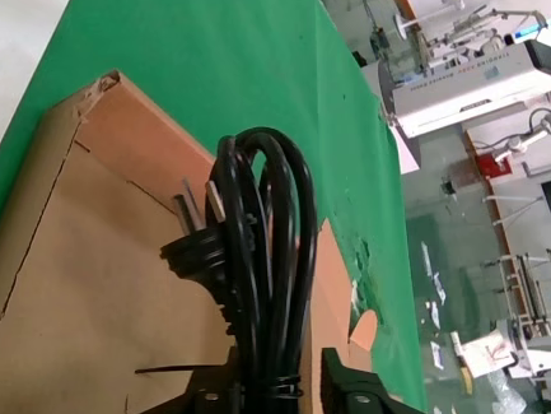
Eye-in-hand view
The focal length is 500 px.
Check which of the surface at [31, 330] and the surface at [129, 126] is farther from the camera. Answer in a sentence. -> The surface at [129, 126] is the more distant one.
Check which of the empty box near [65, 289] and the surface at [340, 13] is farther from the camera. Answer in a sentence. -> The surface at [340, 13] is the more distant one.
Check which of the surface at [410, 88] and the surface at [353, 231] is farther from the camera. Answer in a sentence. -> The surface at [410, 88] is the more distant one.
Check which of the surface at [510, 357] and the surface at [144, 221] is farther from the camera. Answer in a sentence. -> The surface at [510, 357] is the more distant one.
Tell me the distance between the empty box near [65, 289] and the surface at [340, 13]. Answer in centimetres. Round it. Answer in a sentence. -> The distance is about 399 cm.
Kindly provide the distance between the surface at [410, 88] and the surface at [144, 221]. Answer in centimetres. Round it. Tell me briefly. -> Looks like 303 cm.
